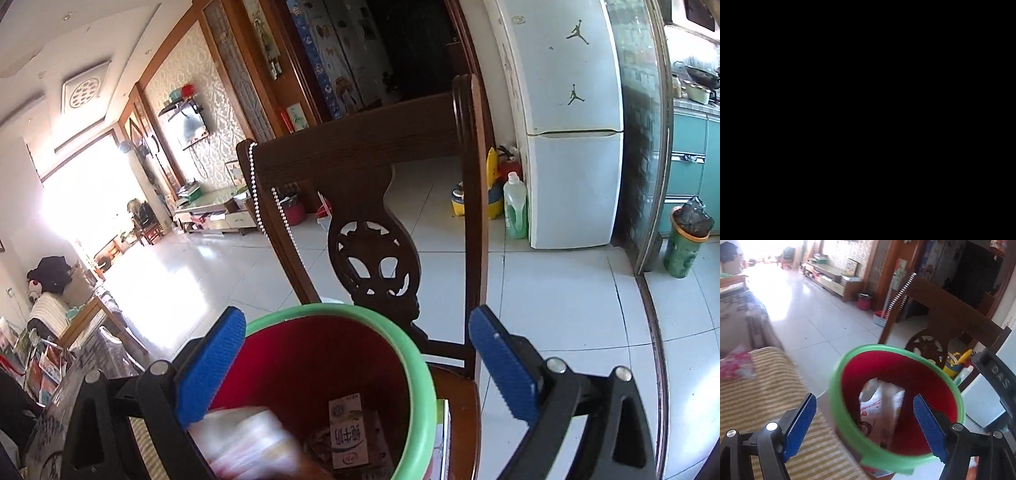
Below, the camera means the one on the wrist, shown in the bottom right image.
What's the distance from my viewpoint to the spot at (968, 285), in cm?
272cm
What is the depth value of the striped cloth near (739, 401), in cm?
19cm
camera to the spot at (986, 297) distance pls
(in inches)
76in
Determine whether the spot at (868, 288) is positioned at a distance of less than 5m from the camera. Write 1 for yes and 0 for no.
1
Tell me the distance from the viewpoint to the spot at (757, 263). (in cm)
317cm
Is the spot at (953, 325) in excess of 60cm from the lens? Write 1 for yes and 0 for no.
0
